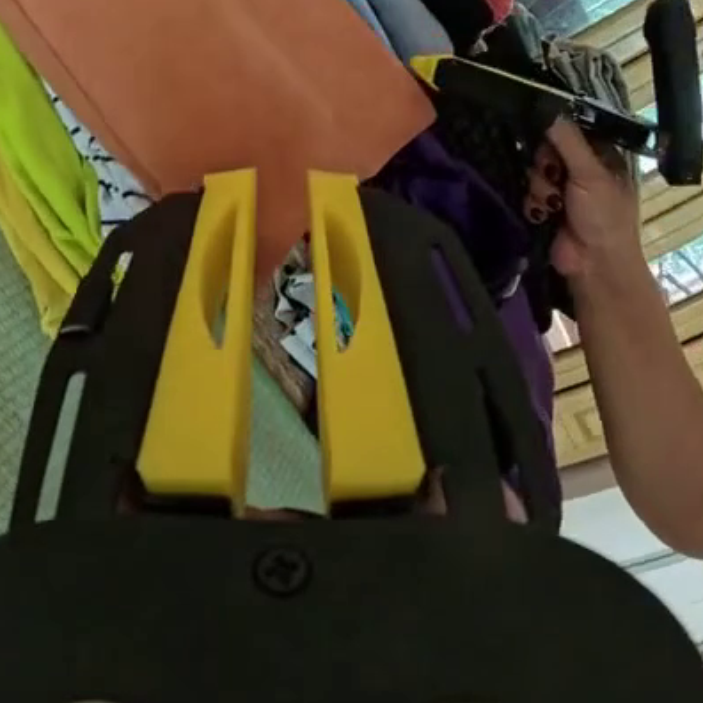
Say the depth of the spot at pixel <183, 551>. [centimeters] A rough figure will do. I'd estimate 6 cm.
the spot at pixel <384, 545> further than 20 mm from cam yes
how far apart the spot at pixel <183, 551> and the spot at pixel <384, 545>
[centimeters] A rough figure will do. ~2 cm
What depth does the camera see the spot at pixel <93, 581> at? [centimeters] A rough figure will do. 5 cm or so.
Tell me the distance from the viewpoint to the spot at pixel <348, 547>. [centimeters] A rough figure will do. Roughly 6 cm from the viewpoint.
